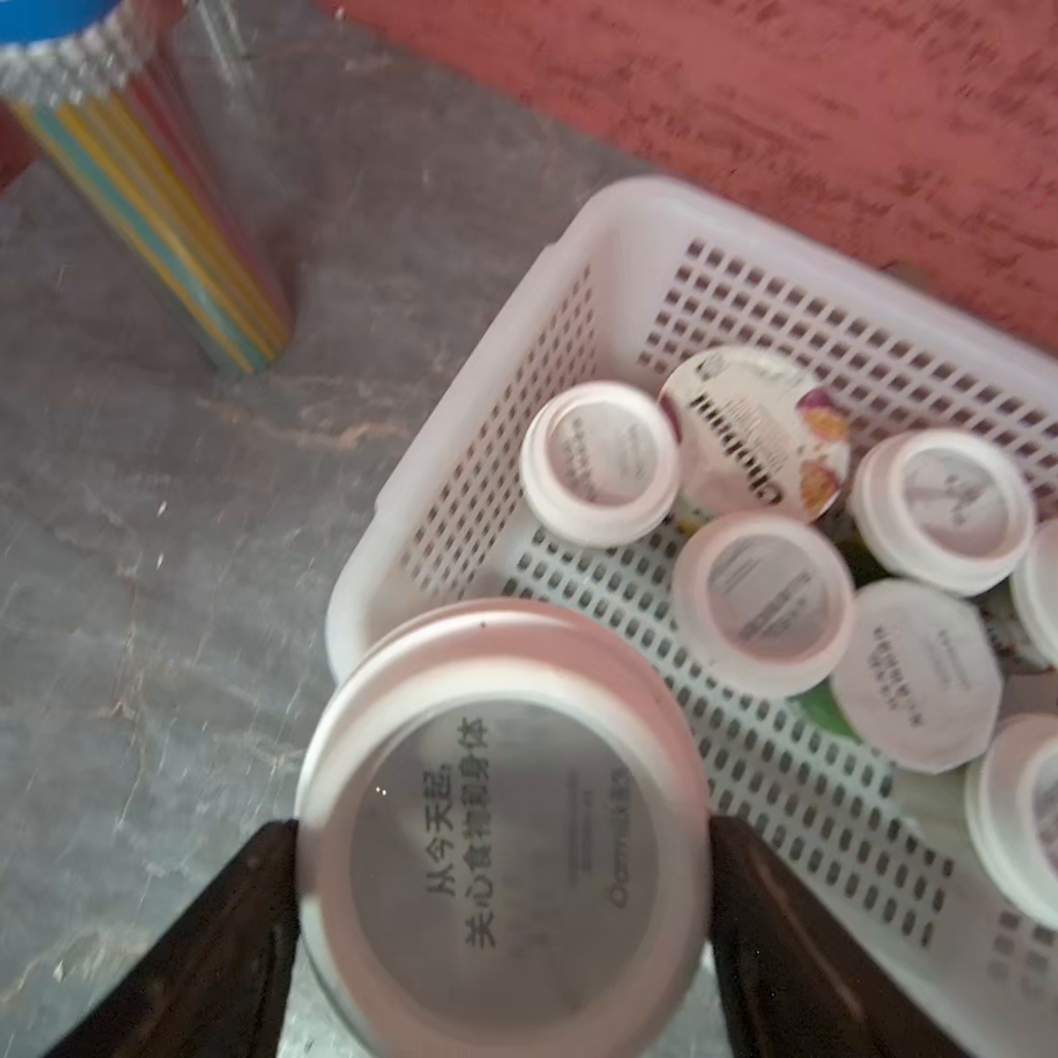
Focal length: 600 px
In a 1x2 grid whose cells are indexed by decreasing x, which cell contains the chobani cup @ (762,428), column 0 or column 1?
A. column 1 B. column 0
B
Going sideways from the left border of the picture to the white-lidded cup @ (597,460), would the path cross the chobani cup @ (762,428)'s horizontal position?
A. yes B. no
B
